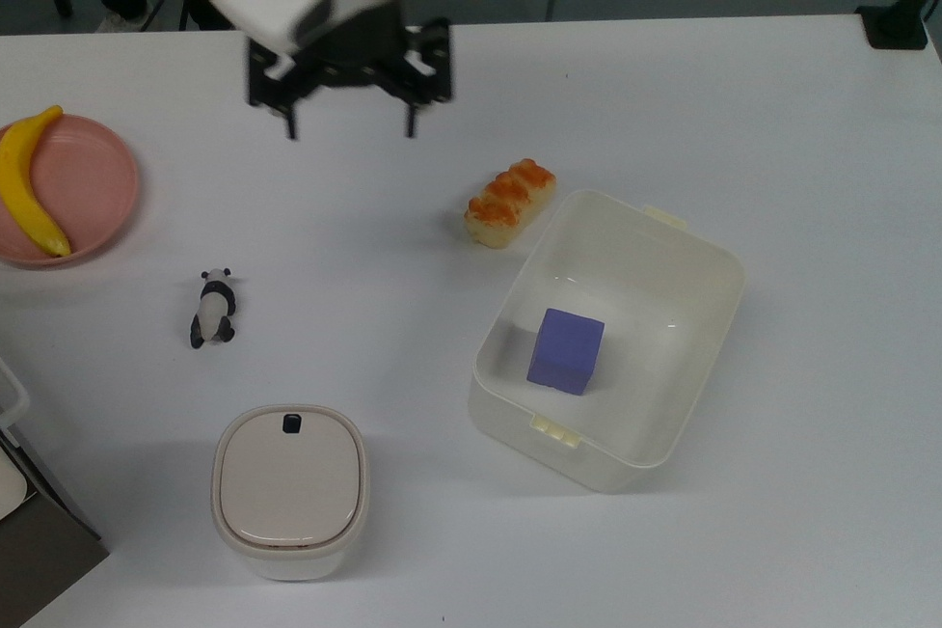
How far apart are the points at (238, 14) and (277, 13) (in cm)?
2.5
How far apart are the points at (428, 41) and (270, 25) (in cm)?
15.2
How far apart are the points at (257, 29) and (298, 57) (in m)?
0.114
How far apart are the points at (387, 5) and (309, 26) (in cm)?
6.4
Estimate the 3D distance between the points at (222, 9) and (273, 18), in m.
0.039
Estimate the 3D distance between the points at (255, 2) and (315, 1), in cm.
3.4
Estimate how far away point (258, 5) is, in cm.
47.6
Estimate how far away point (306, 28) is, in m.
0.490
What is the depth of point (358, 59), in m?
0.558
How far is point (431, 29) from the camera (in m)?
0.590
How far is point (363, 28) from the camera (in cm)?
53.3
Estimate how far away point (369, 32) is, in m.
0.540
